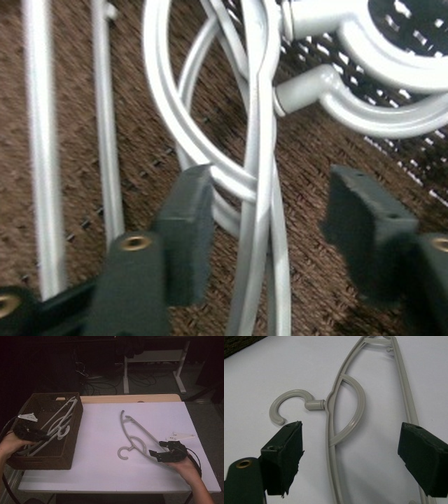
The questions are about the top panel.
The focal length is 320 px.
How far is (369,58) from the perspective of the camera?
10.7cm

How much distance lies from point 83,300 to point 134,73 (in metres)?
0.181

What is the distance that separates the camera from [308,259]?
0.600 feet

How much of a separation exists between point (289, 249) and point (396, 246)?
119 millimetres

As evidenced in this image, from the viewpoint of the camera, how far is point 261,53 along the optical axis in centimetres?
12.0

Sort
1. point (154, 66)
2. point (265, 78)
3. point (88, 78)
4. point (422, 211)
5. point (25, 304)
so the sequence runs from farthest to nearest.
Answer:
point (88, 78), point (422, 211), point (154, 66), point (265, 78), point (25, 304)

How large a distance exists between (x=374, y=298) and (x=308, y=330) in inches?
4.55

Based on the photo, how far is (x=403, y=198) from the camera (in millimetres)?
192

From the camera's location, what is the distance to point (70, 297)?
0.209 feet

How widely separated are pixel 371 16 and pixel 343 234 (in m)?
0.113

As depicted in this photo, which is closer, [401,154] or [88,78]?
[401,154]

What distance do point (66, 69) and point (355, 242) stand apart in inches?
8.44

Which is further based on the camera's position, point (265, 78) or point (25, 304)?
point (265, 78)

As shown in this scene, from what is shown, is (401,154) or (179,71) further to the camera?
(179,71)

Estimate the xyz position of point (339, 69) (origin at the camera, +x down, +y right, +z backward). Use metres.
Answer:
(-0.059, 0.069, -0.185)

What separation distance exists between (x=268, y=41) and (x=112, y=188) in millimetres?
129

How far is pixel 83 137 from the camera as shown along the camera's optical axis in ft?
0.676

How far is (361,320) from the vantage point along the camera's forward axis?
0.171m

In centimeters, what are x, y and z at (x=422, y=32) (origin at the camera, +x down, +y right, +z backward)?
(-6.0, 8.8, -13.4)

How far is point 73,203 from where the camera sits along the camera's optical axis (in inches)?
7.69

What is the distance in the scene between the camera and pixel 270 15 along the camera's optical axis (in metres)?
0.117

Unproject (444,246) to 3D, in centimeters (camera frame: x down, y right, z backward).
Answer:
(1.7, 4.8, -6.5)

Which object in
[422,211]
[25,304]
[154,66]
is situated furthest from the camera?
[422,211]
